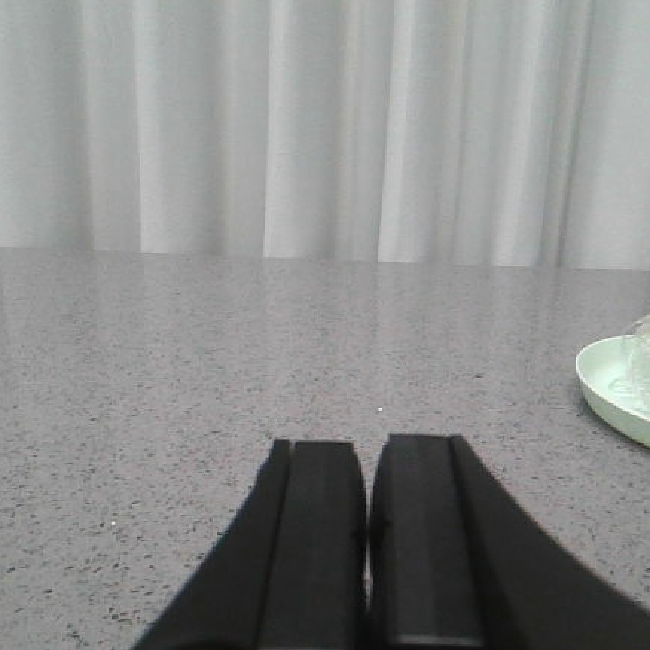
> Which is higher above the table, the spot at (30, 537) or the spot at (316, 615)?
The spot at (316, 615)
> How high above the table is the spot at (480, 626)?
Around 11.8 cm
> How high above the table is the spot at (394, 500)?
Around 11.8 cm
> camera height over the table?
Around 17.1 cm
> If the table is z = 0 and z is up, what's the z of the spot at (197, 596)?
Around 12.0 cm
